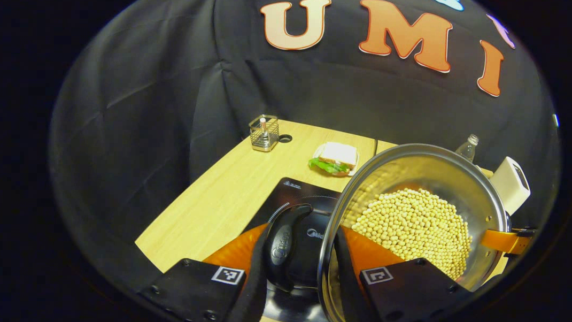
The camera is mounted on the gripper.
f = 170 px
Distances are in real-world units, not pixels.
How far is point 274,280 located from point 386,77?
616mm

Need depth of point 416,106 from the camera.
437mm

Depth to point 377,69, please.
417mm

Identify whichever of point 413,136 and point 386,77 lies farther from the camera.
point 413,136

